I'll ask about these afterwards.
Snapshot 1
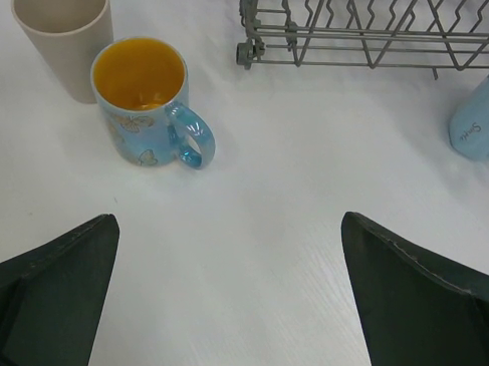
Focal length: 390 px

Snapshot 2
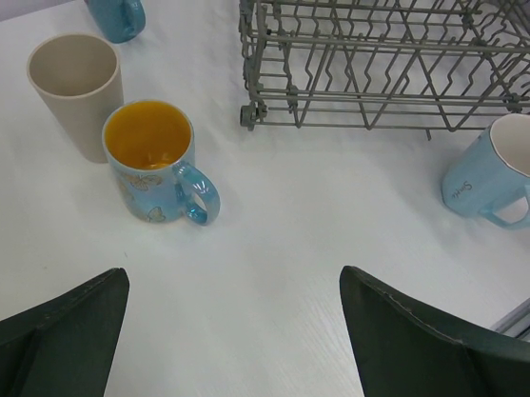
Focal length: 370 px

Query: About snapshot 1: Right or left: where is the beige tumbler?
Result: Left
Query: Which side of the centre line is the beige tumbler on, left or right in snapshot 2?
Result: Left
